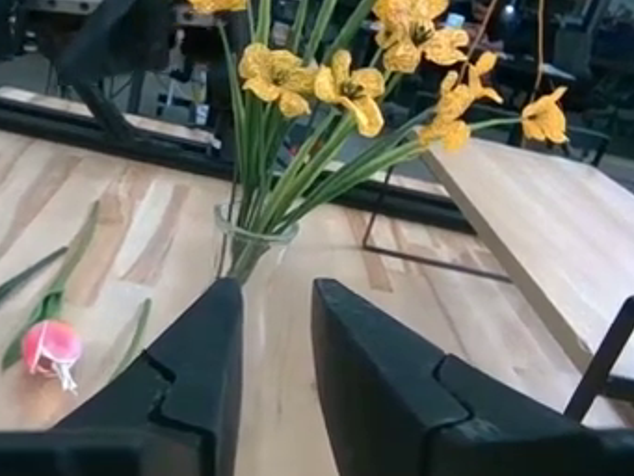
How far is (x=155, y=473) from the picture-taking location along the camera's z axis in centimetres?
4.0

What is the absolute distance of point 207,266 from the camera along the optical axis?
55.4cm

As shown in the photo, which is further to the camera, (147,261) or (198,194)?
(198,194)

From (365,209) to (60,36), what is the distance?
52.0cm

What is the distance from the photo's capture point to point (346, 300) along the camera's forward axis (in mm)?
96

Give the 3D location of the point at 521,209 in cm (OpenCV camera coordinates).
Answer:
(14.5, -2.2, 45.8)

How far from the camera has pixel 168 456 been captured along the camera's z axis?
0.05 m

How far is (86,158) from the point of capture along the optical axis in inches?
27.68

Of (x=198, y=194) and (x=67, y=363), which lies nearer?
(x=67, y=363)

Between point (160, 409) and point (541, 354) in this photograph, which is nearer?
point (160, 409)

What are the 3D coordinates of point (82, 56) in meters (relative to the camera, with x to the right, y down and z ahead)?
(-0.109, -0.085, 0.265)

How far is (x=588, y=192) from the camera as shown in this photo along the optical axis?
0.56 metres

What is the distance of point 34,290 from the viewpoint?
445mm

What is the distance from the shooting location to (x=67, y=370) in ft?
1.17

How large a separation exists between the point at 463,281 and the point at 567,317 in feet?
1.22

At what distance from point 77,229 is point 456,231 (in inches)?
19.11

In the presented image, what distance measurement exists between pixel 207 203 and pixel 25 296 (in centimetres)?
27.9

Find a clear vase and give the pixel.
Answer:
(255, 240)
